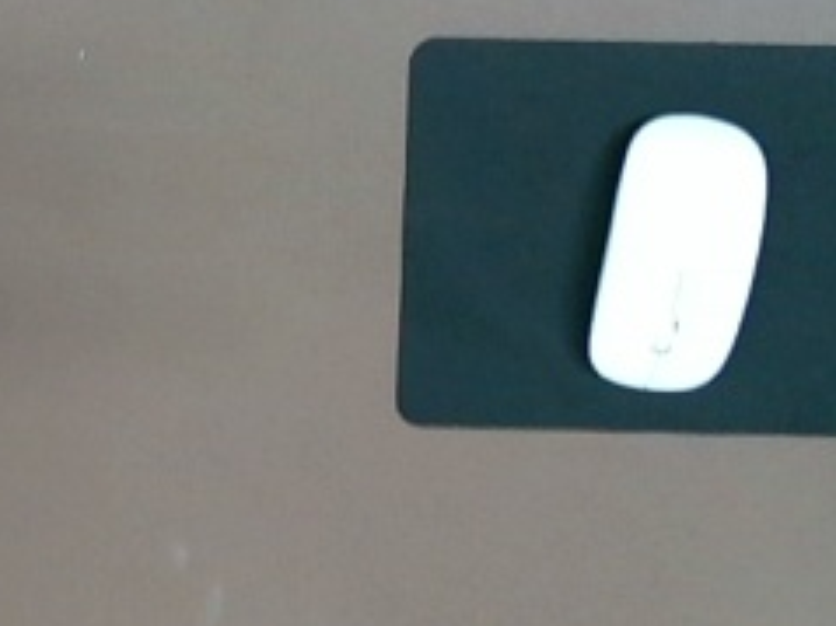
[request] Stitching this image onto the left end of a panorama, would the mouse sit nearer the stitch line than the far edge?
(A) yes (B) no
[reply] A
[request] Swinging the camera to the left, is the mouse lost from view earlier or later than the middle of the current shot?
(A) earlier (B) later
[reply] A
